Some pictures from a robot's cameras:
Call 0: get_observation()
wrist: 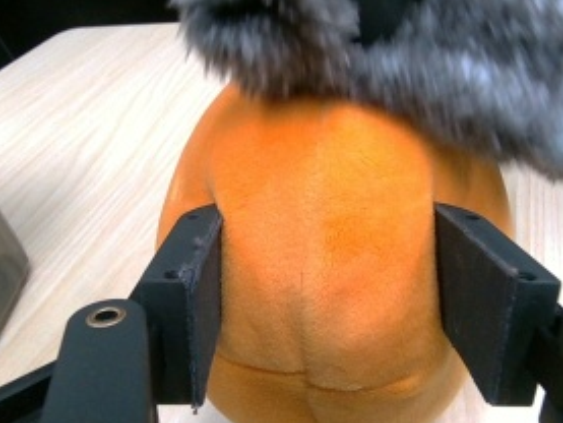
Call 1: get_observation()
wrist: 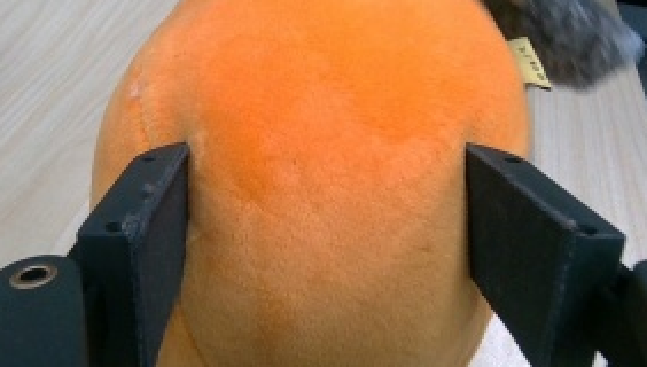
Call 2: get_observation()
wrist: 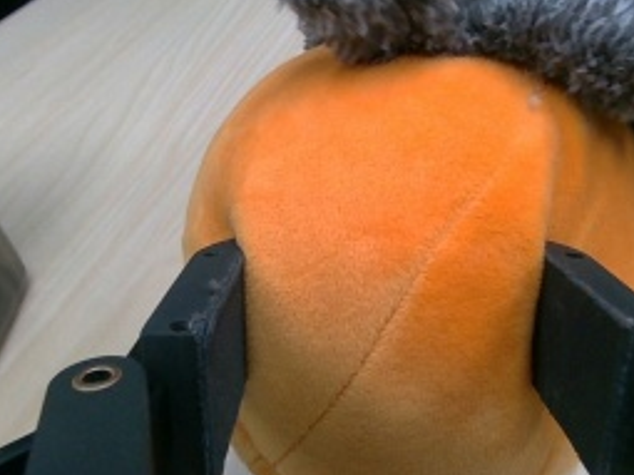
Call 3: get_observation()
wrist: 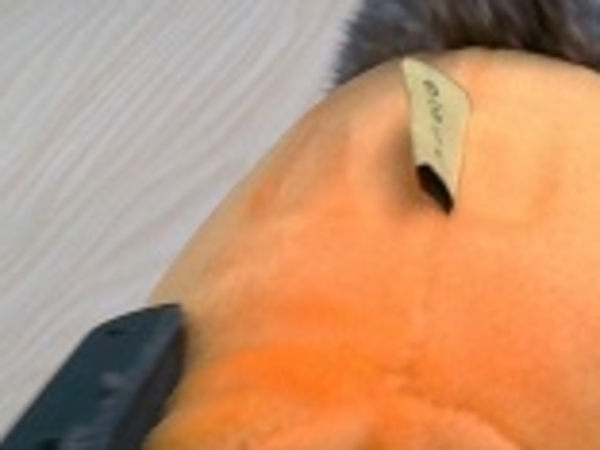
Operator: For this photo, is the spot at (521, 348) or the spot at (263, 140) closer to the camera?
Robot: The spot at (521, 348).
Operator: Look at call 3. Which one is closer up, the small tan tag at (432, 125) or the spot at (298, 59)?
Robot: The small tan tag at (432, 125).
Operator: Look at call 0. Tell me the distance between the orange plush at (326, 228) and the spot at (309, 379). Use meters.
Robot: Approximately 0.028 meters.
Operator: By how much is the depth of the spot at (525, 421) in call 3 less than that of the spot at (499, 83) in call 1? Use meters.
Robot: 0.021 meters.
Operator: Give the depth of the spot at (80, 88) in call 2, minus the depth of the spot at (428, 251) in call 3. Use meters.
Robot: 0.306 meters.
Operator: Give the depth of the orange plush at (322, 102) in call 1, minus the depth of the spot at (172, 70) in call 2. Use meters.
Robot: -0.298 meters.
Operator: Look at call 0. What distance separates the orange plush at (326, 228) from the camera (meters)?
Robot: Approximately 0.080 meters.
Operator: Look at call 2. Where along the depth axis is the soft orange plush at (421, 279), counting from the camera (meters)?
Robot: Approximately 0.077 meters.
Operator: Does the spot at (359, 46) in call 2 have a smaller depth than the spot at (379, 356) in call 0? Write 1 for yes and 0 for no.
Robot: 0
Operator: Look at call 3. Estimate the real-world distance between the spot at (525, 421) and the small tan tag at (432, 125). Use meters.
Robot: Approximately 0.034 meters.
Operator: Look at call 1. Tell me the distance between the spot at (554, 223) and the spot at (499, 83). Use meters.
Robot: Approximately 0.037 meters.
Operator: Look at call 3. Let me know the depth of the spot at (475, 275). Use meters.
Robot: Approximately 0.085 meters.
